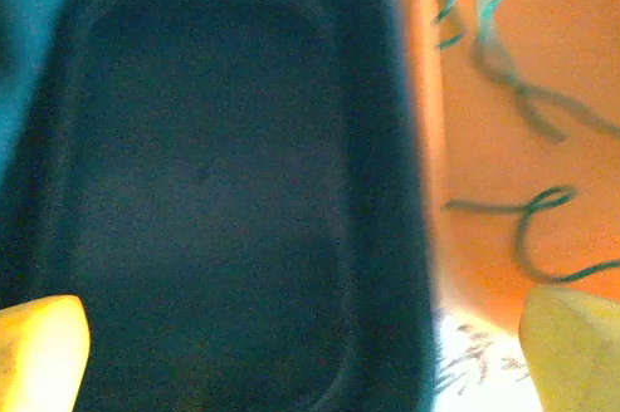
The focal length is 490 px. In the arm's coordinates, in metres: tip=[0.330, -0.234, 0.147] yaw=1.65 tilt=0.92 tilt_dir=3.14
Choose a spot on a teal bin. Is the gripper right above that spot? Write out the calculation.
Teal bin: pixel (203, 189)
Going straight down, the gripper lands at: (273, 351)
Offset right in the picture: about -0.033 m
Offset up in the picture: about 0.069 m
Picture right, in the arm's axes = (cos(yaw), sin(yaw)) = (cos(1.65), sin(1.65)) = (-0.079, 0.997)
Picture up, in the arm's axes = (-sin(yaw), cos(yaw)) = (-0.997, -0.079)
Move = offset right * picture right + offset up * picture up = -0.033 * (-0.079, 0.997) + 0.069 * (-0.997, -0.079) = (-0.066, -0.038) m
New position = tip + move = (0.330, -0.234) + (-0.066, -0.038) = (0.264, -0.272) m
Length of the move = sqrt((-0.066)^2 + (-0.038)^2) = 0.076 m
Lined up (within 0.02 m)? 0.076 >= 0.02, so no
